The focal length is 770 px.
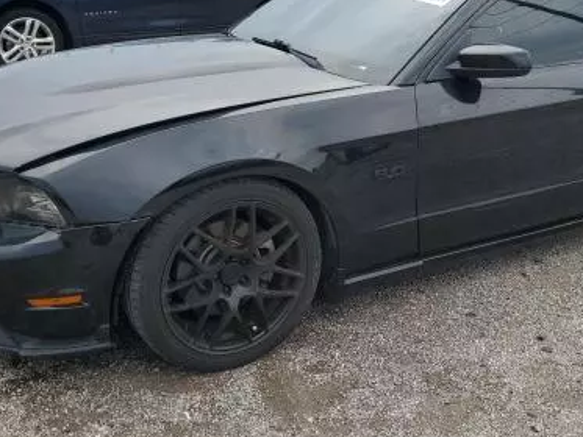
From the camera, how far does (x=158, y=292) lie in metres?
2.50

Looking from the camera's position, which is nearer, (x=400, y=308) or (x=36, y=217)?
(x=36, y=217)

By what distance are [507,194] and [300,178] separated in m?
0.96

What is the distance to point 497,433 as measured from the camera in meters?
2.40

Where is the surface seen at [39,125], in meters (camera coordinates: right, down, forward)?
(-0.83, -0.31, 2.54)

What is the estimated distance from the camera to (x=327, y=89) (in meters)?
2.78

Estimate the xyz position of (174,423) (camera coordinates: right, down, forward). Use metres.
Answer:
(-0.36, 0.64, 2.46)

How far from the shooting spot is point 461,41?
290cm

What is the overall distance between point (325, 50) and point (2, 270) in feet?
5.06

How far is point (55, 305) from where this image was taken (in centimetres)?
241

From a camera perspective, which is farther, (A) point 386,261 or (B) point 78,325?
(A) point 386,261

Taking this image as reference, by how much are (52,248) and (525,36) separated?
79.3 inches

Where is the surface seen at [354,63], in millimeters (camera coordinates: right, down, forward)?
(247, -614, 2983)

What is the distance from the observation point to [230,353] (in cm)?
268

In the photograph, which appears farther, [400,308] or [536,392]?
[400,308]

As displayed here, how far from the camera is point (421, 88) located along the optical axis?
2.83 meters

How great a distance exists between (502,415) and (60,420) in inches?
54.9

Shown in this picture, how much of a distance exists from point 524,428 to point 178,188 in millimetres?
1315

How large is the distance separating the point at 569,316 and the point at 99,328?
1812 mm

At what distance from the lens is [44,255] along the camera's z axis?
2343 millimetres

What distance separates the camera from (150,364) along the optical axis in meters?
2.75
